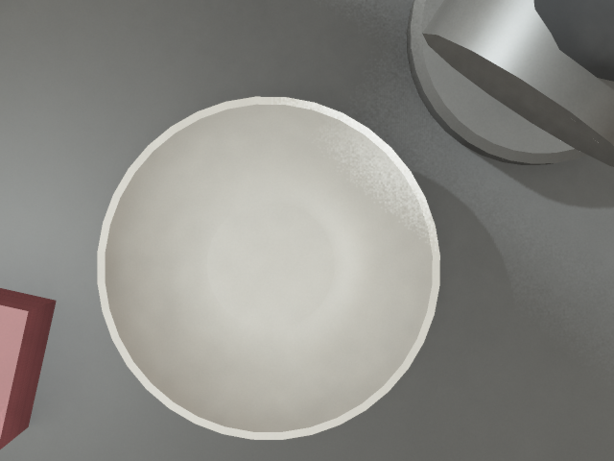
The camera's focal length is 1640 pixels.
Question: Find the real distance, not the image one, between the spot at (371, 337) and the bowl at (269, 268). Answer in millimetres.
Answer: 51 mm.

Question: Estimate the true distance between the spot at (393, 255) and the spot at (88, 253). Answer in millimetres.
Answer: 127 mm.

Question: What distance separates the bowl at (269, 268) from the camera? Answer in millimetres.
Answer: 675 mm.

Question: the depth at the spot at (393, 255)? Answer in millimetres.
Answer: 664 mm.

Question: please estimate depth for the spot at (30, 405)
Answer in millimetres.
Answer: 669 mm.

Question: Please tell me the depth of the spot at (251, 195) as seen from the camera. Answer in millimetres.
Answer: 674 mm.

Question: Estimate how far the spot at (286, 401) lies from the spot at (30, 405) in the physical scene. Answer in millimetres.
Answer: 105 mm.

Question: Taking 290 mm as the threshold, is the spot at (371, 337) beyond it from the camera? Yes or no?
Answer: Yes.

